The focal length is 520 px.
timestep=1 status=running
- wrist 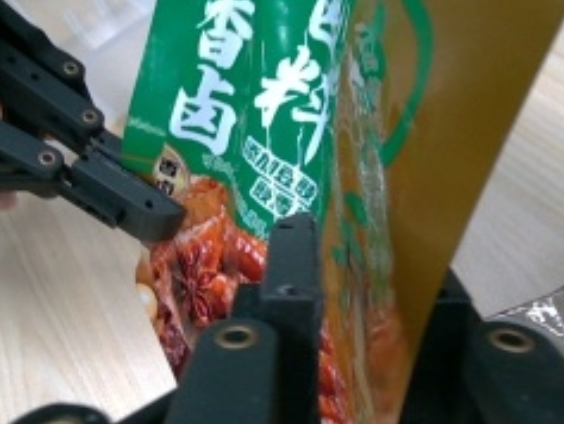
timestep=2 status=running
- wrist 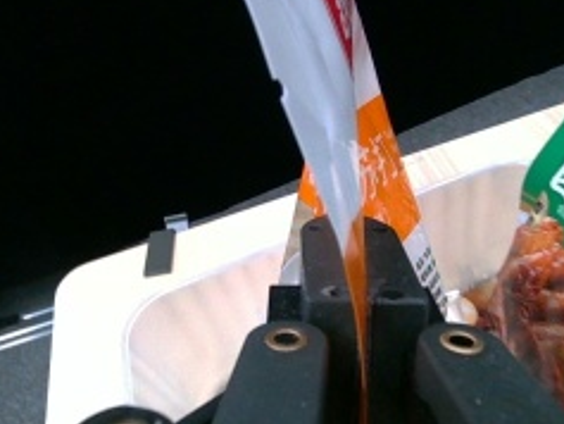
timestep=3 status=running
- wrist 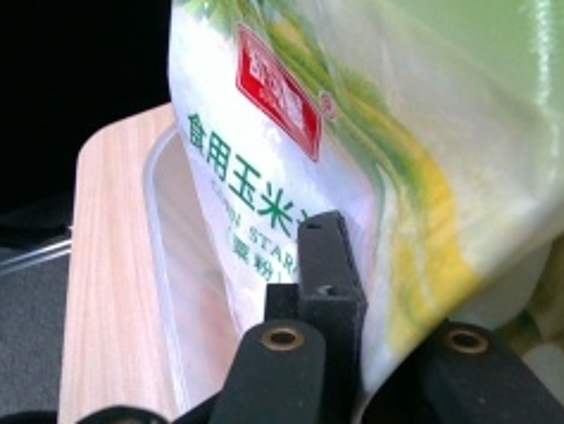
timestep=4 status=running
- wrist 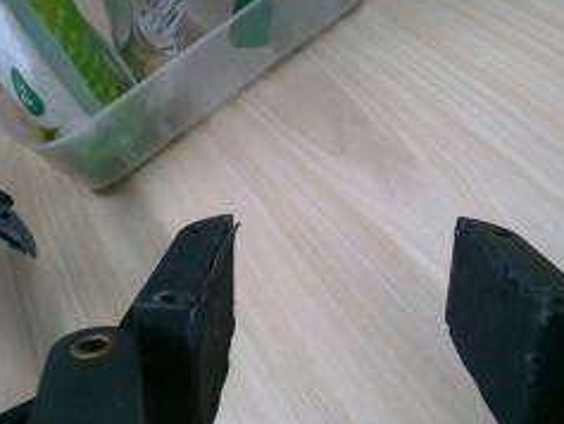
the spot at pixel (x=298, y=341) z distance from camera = 219 mm
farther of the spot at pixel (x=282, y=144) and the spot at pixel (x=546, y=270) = the spot at pixel (x=282, y=144)
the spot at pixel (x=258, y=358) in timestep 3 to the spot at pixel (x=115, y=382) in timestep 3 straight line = 197 mm
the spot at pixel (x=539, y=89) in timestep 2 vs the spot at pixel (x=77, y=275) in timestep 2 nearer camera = the spot at pixel (x=77, y=275) in timestep 2
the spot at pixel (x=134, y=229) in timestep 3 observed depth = 292 mm
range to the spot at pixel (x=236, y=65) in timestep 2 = 888 mm
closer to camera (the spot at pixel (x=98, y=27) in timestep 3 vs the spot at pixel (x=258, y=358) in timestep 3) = the spot at pixel (x=258, y=358) in timestep 3
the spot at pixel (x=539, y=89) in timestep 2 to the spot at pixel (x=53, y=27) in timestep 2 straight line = 976 mm
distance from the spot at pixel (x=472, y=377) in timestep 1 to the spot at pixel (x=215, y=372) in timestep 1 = 34 mm
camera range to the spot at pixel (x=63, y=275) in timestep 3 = 1169 mm
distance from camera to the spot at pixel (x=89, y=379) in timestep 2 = 347 mm
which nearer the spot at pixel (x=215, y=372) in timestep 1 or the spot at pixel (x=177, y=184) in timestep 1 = the spot at pixel (x=215, y=372) in timestep 1
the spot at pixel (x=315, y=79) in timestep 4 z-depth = 307 mm
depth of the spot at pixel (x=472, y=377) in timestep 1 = 67 mm
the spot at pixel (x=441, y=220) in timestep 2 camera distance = 288 mm
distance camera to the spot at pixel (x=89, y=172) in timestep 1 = 178 mm
